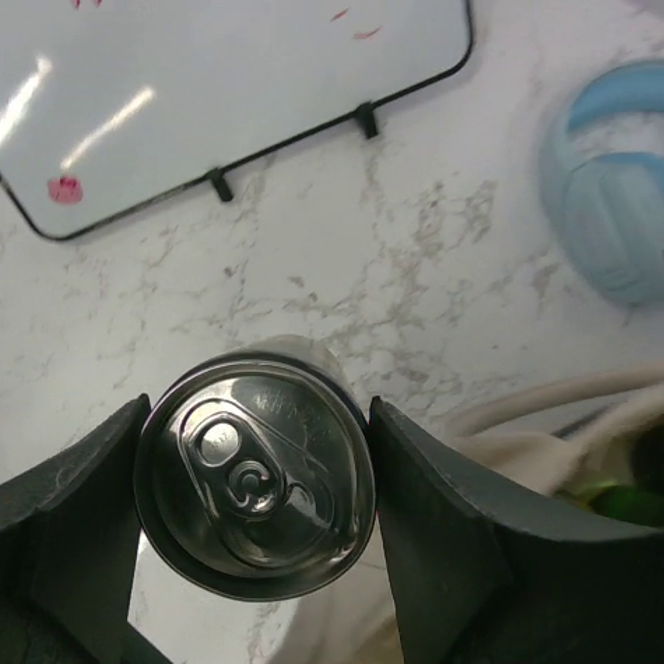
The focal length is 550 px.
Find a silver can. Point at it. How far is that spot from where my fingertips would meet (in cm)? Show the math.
Where the fingertips would meet: pixel (260, 413), depth ≈ 14.9 cm
Silver can: pixel (256, 482), depth ≈ 12.5 cm
Ahead = object depth - fingertip depth = 12.5 - 14.9 = -2.4 cm
Right of the fingertips ≈ -0.1 cm
Down from the fingertips ≈ 1.3 cm
Straight-line distance = √(ahead² + right² + down²) = √((-2.4)² + (-0.1)² + 1.3²) = 2.7 cm
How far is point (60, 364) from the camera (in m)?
0.49
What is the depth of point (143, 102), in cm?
44.1
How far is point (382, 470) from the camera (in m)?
0.12
